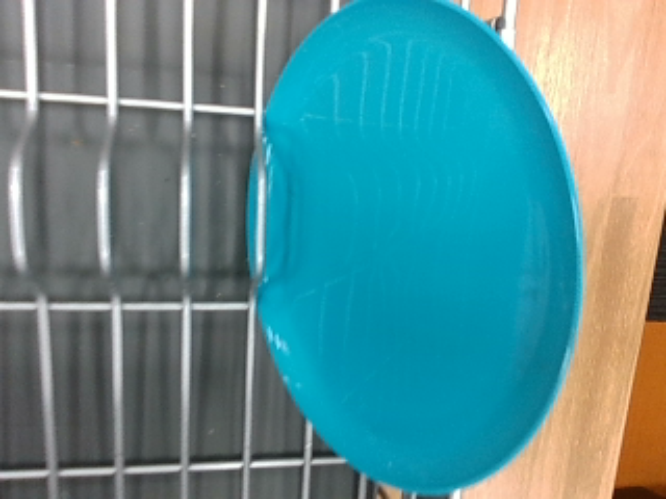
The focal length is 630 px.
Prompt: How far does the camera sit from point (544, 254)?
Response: 18.4 centimeters

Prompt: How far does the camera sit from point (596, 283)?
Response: 39.2 centimeters

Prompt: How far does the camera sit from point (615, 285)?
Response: 39.5 centimeters

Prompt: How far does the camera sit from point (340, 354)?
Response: 27.0 centimeters

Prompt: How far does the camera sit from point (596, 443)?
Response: 42.0 centimeters

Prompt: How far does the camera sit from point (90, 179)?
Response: 29.0 centimeters

